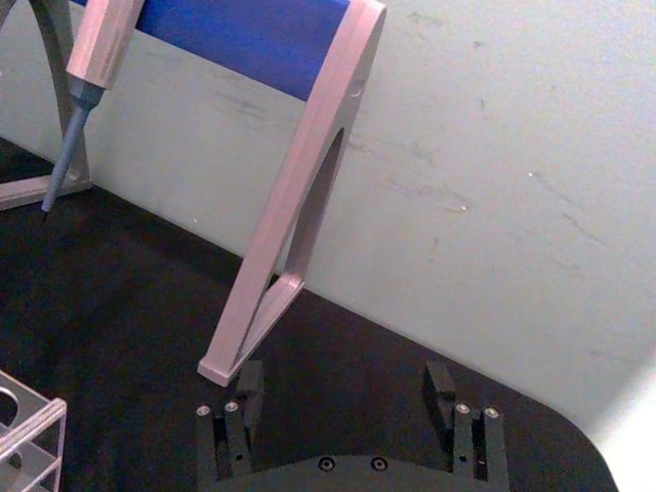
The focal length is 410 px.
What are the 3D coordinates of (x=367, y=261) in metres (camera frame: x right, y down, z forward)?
(0.044, 0.016, 0.424)

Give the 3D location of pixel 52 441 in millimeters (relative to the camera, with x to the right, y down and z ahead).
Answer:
(-125, 90, 184)

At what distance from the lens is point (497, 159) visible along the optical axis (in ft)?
1.177

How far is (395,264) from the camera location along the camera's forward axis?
0.417 meters

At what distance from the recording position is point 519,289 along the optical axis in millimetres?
392

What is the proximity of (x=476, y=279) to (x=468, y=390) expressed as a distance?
0.357 ft

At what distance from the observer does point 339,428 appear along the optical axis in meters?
0.299

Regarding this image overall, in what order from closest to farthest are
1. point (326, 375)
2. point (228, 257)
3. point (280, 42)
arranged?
1. point (280, 42)
2. point (326, 375)
3. point (228, 257)

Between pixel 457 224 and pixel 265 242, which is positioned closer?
pixel 265 242

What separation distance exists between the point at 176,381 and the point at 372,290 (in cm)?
22.0

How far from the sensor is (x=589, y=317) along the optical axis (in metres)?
0.383

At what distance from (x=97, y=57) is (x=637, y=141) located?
1.347ft

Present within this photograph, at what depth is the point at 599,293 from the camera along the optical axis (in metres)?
0.374

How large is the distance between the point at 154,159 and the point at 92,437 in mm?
312

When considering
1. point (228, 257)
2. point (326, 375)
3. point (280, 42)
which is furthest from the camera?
point (228, 257)

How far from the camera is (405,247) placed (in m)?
0.408

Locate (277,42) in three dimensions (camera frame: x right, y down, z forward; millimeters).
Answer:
(-31, -132, 259)

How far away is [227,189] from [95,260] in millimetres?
149

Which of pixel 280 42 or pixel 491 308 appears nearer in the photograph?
pixel 280 42

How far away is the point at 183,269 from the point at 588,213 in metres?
0.380

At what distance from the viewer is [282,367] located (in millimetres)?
332

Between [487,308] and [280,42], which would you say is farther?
[487,308]

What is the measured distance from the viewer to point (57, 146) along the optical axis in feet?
1.617
